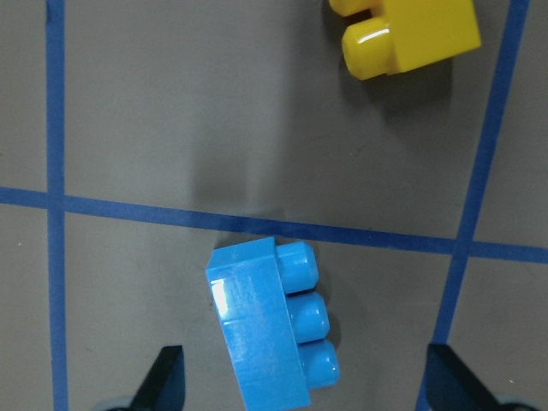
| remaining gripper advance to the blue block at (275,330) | 2 in. |
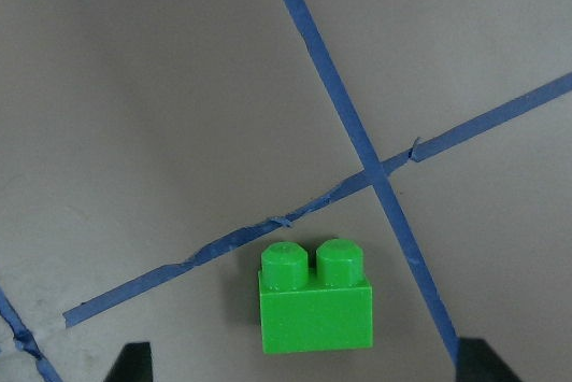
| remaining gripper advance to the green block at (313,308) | 5 in. |
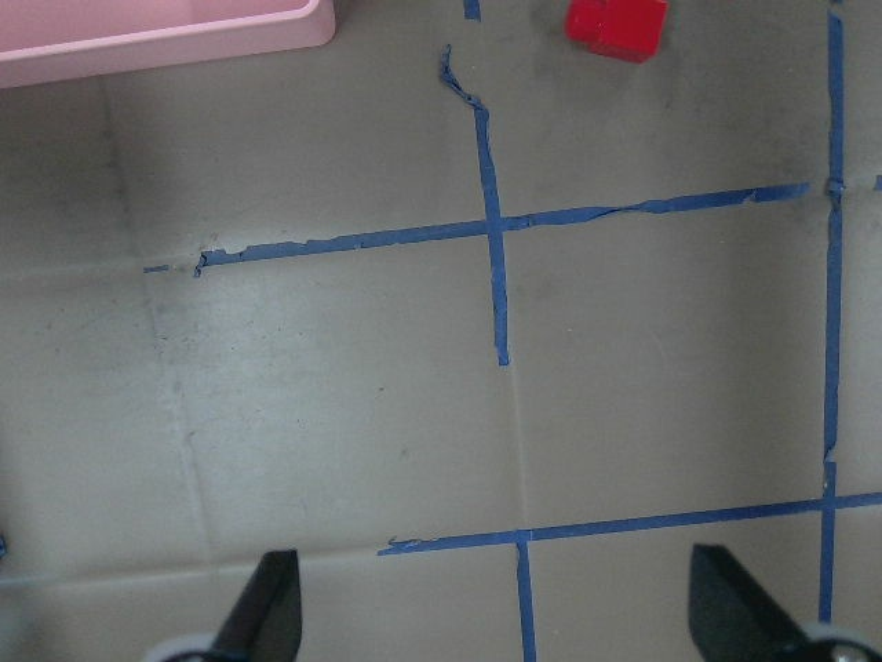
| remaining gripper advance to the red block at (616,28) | 10 in. |
